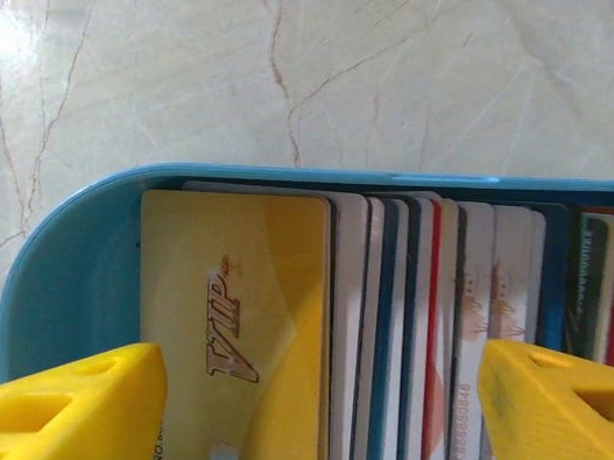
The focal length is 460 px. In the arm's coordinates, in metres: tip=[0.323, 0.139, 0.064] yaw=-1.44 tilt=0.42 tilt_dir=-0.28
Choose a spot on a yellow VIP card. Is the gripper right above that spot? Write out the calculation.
Yellow VIP card: at (235, 268)
Where the gripper would land: (305, 328)
Gap right in the image ≈ -0.017 m
Gap up in the image ≈ 0.014 m
Image right, in the arm's axes = (cos(yaw), sin(yaw)) = (cos(-1.44), sin(-1.44)) = (0.130, -0.991)
Image up, in the arm's axes = (-sin(yaw), cos(yaw)) = (0.991, 0.130)
Move = gap right × image right + gap up × image up = -0.017 × (0.130, -0.991) + 0.014 × (0.991, 0.130) = (0.012, 0.019) m
Goal = tip + move = (0.323, 0.139) + (0.012, 0.019) = (0.335, 0.158) m
Length of the move = √(0.012² + 0.019²) = 0.022 m
Lined up (within 0.02 m)? 0.022 ≥ 0.02, so no
